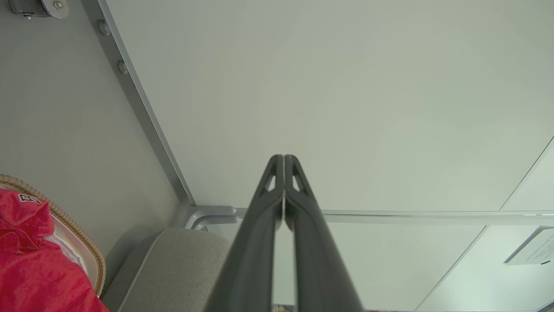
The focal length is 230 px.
The surface at (85, 224) appears at a camera distance of 52.7cm.
The surface at (359, 243) appears at a camera distance of 100.0cm.
The surface at (414, 216) appears at a camera distance of 84.9cm.
The surface at (530, 235) appears at a camera distance of 87.5cm.
The surface at (130, 257) appears at a camera distance of 59.7cm.
The surface at (398, 160) appears at a camera distance of 69.4cm.
The distance between the lens and the surface at (379, 105) is 58.1cm.
Taking depth into account, the surface at (530, 235) and the surface at (379, 105) are 94.5cm apart.
